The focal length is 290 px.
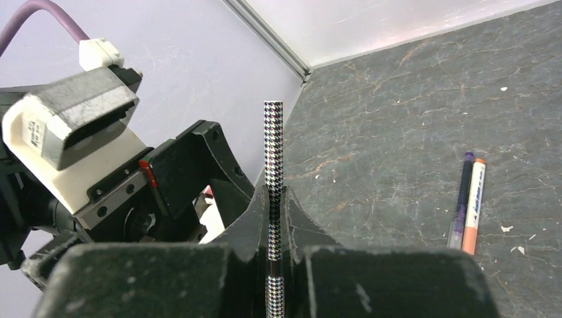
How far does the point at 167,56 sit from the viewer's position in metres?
0.64

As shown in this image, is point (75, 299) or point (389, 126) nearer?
point (75, 299)

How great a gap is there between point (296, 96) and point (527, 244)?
60.6 cm

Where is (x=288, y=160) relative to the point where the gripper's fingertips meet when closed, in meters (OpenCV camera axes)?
(0.023, -0.015, 0.519)

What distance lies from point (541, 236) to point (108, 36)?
29.22 inches

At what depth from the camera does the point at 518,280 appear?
28.8 centimetres

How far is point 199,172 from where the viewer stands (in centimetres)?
21.7

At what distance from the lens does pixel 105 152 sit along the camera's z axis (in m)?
0.17

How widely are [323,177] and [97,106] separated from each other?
1.525 ft

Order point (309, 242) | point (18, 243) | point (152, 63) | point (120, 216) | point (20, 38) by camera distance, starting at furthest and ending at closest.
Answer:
1. point (152, 63)
2. point (20, 38)
3. point (18, 243)
4. point (120, 216)
5. point (309, 242)

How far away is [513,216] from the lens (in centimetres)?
31.7

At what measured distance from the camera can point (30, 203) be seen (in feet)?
0.71

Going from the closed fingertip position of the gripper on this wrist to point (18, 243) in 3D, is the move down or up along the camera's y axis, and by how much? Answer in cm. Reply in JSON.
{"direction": "down", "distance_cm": 4.3}

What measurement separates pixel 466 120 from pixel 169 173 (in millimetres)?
413

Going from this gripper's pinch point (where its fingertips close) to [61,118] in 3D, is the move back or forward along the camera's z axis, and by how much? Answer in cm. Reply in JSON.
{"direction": "back", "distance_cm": 2.6}

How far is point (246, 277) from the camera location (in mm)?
48

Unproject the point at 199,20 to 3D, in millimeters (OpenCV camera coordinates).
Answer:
(-189, -332, 676)

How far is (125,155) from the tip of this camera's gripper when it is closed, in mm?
101

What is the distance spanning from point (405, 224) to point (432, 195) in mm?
54

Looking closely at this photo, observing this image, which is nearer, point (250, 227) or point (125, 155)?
point (250, 227)

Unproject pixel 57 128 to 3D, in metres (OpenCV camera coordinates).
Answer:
(-0.098, -0.014, 0.125)

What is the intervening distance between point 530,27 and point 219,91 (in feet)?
1.97

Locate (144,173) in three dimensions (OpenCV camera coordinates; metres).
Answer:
(-0.086, 0.009, 0.181)

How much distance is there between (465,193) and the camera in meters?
0.35

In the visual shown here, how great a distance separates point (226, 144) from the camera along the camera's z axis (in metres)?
0.22

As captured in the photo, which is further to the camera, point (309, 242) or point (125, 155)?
point (125, 155)

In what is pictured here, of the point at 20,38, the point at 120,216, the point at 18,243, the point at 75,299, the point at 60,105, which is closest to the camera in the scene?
the point at 75,299
